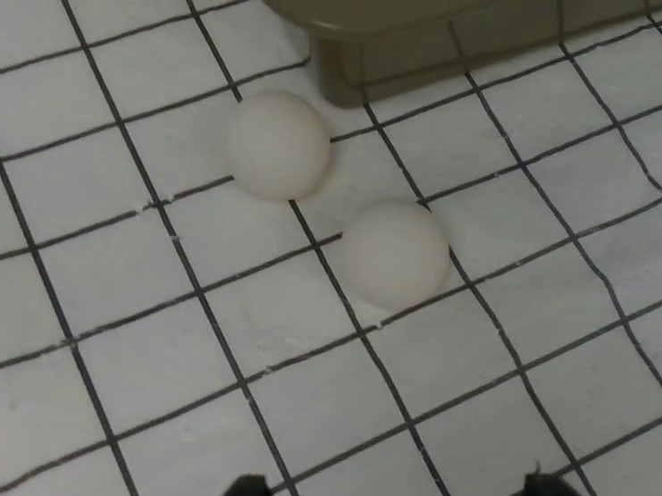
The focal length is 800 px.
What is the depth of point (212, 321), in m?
0.299
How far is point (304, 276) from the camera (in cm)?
31.0
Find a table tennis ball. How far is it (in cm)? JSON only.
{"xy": [277, 137], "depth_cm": 29.5}
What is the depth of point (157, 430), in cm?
28.3
